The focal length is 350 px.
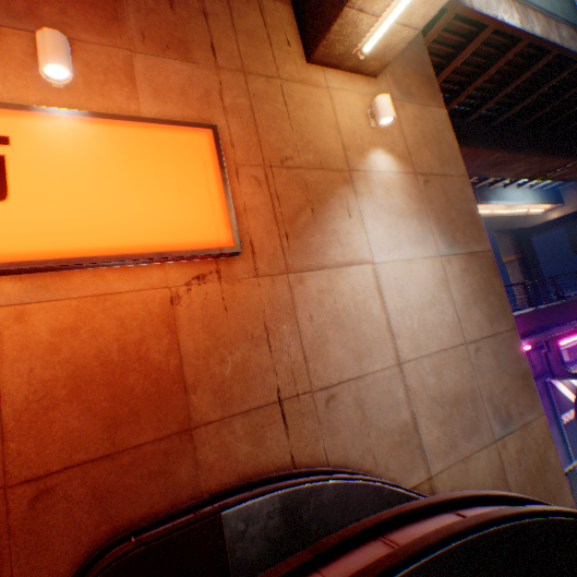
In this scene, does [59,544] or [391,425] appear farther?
[391,425]

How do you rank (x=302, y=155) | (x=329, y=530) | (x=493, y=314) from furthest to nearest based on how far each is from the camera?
(x=493, y=314) > (x=302, y=155) > (x=329, y=530)

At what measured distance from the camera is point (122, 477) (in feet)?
10.5

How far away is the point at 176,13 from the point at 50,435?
5288 mm

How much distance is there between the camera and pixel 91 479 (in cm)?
308

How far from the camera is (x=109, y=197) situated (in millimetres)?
3466

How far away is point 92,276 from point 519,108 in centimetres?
1821

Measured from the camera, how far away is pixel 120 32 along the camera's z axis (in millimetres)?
4119

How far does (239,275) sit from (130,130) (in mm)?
2009

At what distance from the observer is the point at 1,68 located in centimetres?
341

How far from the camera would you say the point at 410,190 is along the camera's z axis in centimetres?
605

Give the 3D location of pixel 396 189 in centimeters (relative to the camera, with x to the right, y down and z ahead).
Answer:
(180, -168, 588)

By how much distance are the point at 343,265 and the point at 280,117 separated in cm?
236

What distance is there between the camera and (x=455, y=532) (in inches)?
69.0

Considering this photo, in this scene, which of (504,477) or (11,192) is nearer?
(11,192)

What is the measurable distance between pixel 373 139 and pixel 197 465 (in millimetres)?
5445

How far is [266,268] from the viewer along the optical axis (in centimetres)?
438

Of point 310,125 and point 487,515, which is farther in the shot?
point 310,125

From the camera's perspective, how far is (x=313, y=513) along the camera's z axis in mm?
3467

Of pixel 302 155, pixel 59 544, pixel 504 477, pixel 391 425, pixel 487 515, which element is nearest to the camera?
pixel 487 515

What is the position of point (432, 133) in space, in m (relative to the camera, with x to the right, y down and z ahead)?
(2.76, -3.00, 6.74)

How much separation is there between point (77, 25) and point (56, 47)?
3.05 feet

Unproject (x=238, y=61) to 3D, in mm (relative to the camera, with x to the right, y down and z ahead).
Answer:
(-728, -3274, 4886)
